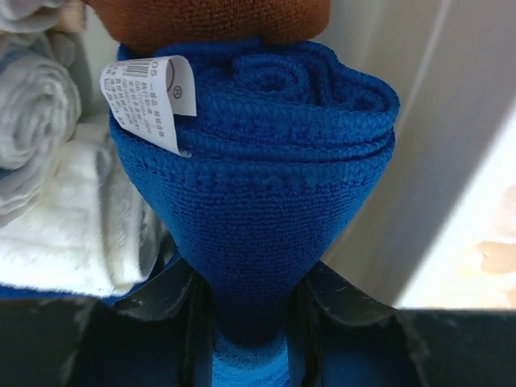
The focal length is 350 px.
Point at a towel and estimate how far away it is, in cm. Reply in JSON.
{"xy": [150, 24], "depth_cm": 8.6}
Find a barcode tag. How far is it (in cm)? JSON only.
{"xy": [147, 85], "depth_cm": 6.9}
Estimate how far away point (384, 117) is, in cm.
7.8
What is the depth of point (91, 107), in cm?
14.8
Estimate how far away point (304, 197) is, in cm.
7.5
